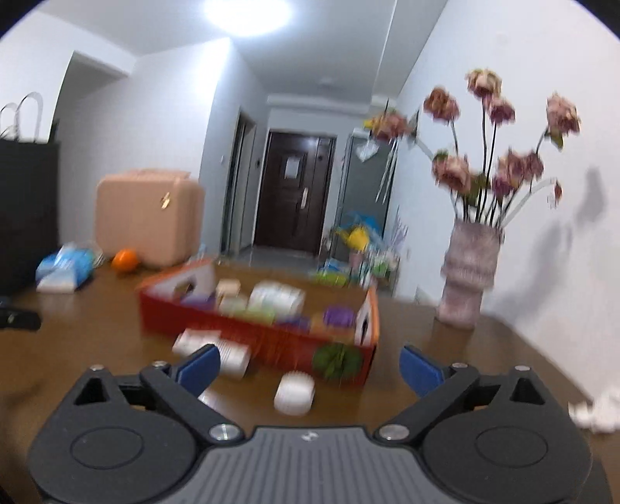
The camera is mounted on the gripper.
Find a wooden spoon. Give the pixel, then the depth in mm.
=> Wooden spoon not visible
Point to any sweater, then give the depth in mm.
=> Not in view
